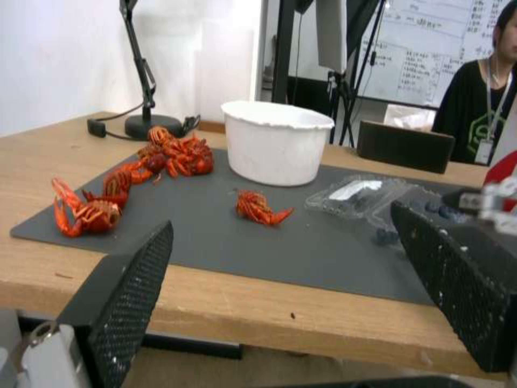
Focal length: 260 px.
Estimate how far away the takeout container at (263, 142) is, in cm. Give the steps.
Actual size ≈ 17.9 cm
Edge pixels: (226, 138), (322, 150)
Apparent size = √((322 − 226)² + (150 − 138)²) = 97 px
Distance from the camera = focal length × actual size / apparent size = 260 × 17.9 / 97 = 48.0 cm
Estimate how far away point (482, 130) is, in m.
1.58
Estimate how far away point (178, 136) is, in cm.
69.0
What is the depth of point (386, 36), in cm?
226.9
